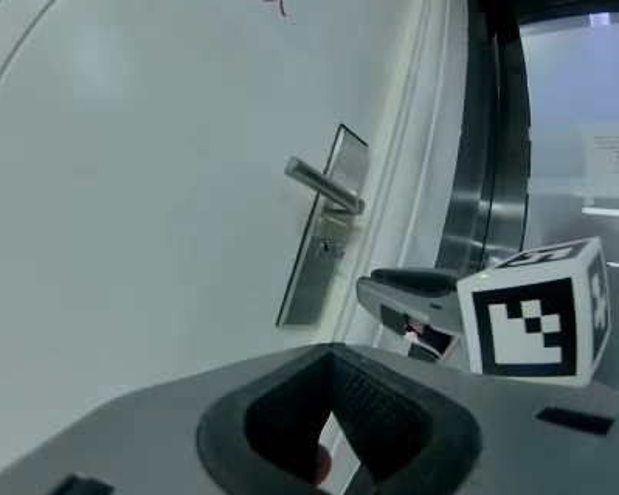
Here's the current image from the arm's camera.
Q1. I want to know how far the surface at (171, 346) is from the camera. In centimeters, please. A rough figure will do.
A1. 26 centimeters

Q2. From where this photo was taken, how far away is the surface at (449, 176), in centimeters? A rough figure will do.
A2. 53 centimeters

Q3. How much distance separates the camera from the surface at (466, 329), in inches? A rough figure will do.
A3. 4 inches

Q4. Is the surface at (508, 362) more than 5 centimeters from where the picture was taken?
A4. yes

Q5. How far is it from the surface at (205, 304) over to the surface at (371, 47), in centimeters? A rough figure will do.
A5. 53 centimeters

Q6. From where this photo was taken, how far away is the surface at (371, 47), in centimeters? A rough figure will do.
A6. 36 centimeters

